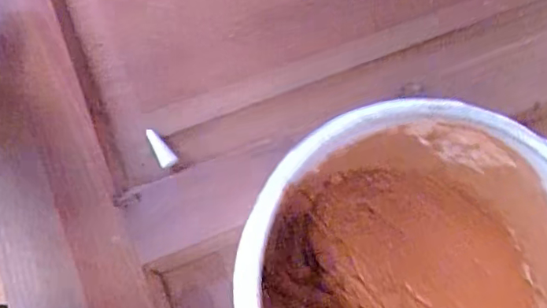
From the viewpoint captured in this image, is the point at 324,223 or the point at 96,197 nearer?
the point at 324,223

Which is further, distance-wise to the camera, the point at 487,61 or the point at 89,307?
the point at 487,61

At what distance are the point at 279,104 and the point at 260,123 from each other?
0.025m

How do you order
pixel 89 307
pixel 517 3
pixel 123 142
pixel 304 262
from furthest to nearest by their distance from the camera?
pixel 517 3, pixel 123 142, pixel 89 307, pixel 304 262

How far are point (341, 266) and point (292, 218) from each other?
0.042m

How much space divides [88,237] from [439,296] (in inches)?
10.45

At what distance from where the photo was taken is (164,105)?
0.482m

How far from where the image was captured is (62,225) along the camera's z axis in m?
0.435

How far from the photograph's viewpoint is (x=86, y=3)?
512 mm

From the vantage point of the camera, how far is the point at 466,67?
50.5 centimetres

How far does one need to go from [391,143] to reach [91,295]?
0.831ft

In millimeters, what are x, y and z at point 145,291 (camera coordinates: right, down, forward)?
(-99, 106, 427)

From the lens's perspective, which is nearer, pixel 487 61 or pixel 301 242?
pixel 301 242

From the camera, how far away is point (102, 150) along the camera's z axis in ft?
1.510

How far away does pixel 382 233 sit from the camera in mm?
351

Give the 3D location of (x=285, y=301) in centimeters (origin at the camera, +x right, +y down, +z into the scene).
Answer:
(0.7, 9.0, 33.8)

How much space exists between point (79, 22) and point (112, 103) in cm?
8.7

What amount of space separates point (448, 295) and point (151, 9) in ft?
1.183

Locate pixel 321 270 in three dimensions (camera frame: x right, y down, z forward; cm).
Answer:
(3.0, 7.2, 34.2)

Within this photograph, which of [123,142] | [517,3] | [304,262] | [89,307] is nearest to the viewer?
[304,262]

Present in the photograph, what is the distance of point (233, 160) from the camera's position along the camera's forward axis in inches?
18.09

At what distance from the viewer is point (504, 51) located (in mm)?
516

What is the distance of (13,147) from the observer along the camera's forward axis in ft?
1.498
